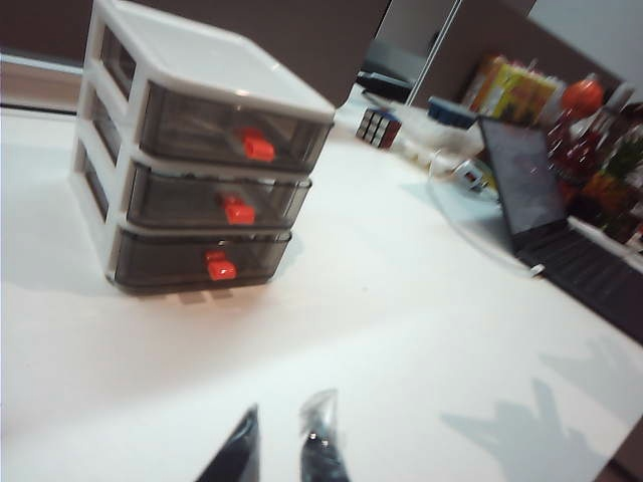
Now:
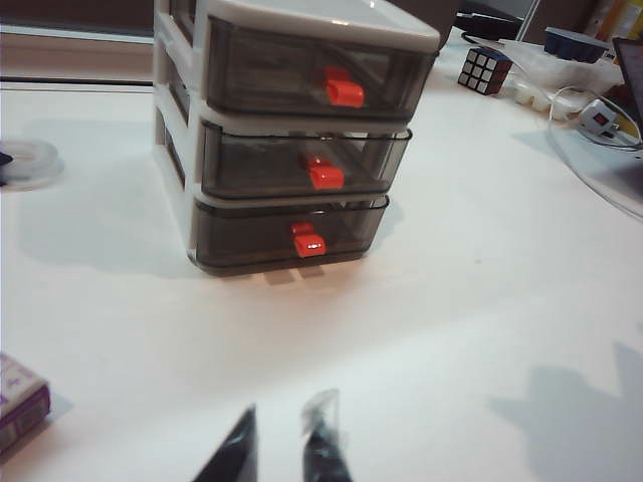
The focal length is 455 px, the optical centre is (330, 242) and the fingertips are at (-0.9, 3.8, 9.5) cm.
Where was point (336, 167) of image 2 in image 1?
[248, 206]
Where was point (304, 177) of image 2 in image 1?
[220, 213]
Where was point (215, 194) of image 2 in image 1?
[139, 223]
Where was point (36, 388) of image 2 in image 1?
out of view
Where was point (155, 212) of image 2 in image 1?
[71, 235]
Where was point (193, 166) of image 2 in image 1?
[119, 197]
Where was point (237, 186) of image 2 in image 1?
[159, 217]
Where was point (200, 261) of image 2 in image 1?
[118, 281]
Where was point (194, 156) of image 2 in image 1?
[121, 189]
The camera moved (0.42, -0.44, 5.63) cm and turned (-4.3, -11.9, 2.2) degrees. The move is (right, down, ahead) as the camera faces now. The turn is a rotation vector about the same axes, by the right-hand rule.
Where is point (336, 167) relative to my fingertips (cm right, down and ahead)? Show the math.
Same point in image 1: (248, 206)
Lens distortion: small
With the camera's turn undone = (248, 206) rotated by (4.3, 11.9, -2.2) degrees = (341, 173)
Shift in y = 173 - 167 = 6 px, too small to triangulate
Depth by eye ~ 27.0 cm
Right of the camera = (x - centre x) * depth / focal length = (336 - 330) * 27.0 / 455 = 0.4 cm
Down from the camera = (y - centre y) * depth / focal length = (167 - 242) * 27.0 / 455 = -4.5 cm
Offset = (right, down, depth) - fingertips = (0.4, -4.5, 27.0) - (-0.9, 3.8, 9.5) = (1.3, -8.3, 17.5) cm
Between the fingers? no
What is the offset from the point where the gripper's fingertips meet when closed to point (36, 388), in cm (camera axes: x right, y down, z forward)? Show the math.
Same point in image 1: out of view, so can't triangulate
Depth by eye ~ 17.8 cm
Right of the camera = (x - centre x) * depth / focal length = (36 - 330) * 17.8 / 455 = -11.5 cm
Down from the camera = (y - centre y) * depth / focal length = (388 - 242) * 17.8 / 455 = 5.7 cm
Offset = (right, down, depth) - fingertips = (-11.5, 5.7, 17.8) - (-0.9, 3.8, 9.5) = (-10.6, 1.9, 8.3) cm
Between the fingers? no
